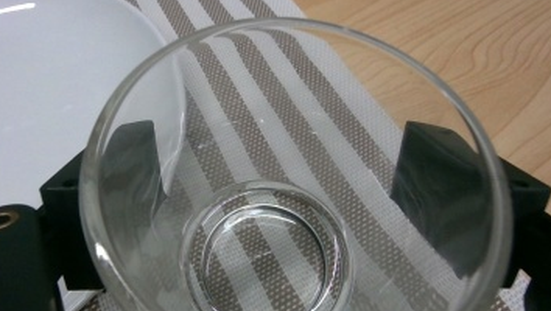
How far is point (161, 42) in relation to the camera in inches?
6.22

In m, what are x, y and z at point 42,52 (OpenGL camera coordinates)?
(-0.126, 0.056, -0.175)

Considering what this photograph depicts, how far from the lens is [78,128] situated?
0.513ft

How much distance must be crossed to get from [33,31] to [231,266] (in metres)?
0.17

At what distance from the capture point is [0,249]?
57mm

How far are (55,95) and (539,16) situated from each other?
28.2cm

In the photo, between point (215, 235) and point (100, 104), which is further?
point (100, 104)

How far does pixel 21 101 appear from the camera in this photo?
0.530 ft

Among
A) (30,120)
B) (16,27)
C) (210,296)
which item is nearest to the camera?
(210,296)

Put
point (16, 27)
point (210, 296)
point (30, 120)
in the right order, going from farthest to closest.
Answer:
point (16, 27), point (30, 120), point (210, 296)

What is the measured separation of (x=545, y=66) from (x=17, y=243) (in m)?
0.25

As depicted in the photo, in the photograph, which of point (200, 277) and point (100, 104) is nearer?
point (200, 277)

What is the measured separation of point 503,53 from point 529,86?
0.95 inches

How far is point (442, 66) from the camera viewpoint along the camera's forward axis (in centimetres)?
19.1

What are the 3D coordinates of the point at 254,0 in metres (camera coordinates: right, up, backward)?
(-0.013, 0.096, -0.207)

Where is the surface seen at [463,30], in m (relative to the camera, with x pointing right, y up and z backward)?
(0.111, 0.074, -0.205)

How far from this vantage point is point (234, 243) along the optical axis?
129mm

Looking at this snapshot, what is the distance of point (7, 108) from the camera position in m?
0.16

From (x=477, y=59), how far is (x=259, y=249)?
16.3 cm

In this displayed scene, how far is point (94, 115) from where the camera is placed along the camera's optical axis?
15.9cm

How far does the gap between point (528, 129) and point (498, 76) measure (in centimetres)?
3.4

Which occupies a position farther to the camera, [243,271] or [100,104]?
[100,104]

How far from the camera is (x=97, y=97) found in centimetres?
16.4
